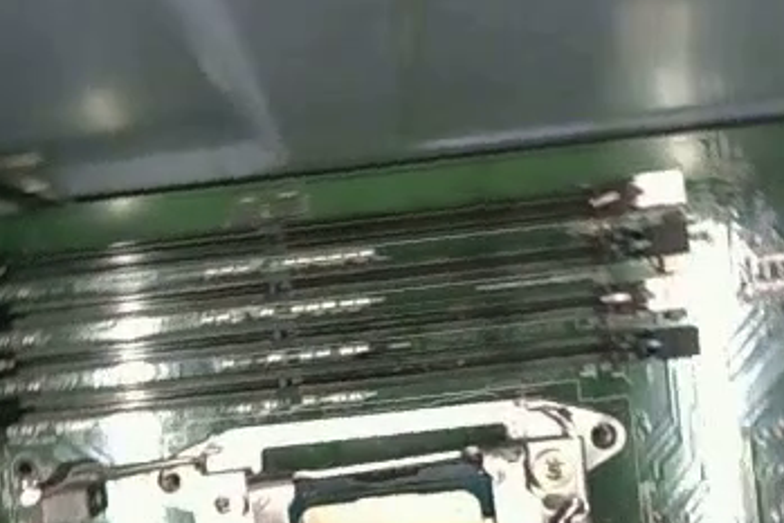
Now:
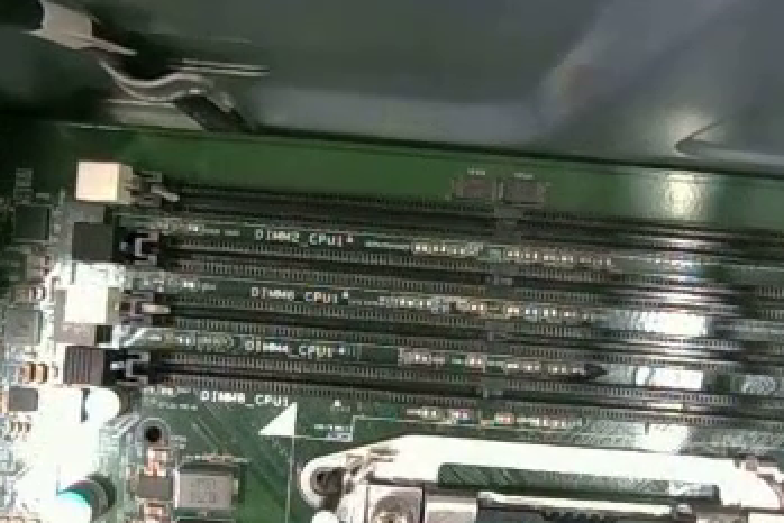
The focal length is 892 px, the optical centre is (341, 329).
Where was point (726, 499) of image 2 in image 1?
[513, 434]
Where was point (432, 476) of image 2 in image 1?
[256, 461]
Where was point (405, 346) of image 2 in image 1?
[215, 356]
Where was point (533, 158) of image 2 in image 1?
[294, 177]
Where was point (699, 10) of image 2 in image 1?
[251, 70]
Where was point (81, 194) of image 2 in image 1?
out of view
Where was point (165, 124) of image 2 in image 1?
out of view
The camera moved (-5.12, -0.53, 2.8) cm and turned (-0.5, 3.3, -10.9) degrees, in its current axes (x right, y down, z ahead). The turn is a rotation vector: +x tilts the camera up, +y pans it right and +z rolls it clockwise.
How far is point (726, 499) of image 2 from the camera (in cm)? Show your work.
Same point in image 1: (513, 434)
Lens distortion: small
Without the rotation = (513, 434) rotated by (0.5, -3.3, 10.9) degrees = (438, 451)
Shift in x = 438 - 726 = -288 px
Pixels from centre = 438 - 341 = 97 px
Depth = (focal length * move right - pixels from centre * move ahead) / shift = (892 * (-5.12) - 97 * 2.8) / (-288) = (-4567.04 - 271.6) / (-288) = -4838.64 / (-288) = 16.8 cm
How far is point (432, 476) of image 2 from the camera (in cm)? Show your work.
Same point in image 1: (256, 461)
Lens distortion: small
Without the rotation = (256, 461) rotated by (0.5, -3.3, 10.9) degrees = (181, 431)
Shift in x = 181 - 432 = -251 px
Pixels from centre = 181 - 341 = -160 px
Depth = (focal length * move right - pixels from centre * move ahead) / shift = (892 * (-5.12) - (-160) * 2.8) / (-251) = (-4567.04 - (-448)) / (-251) = -4119.04 / (-251) = 16.4 cm
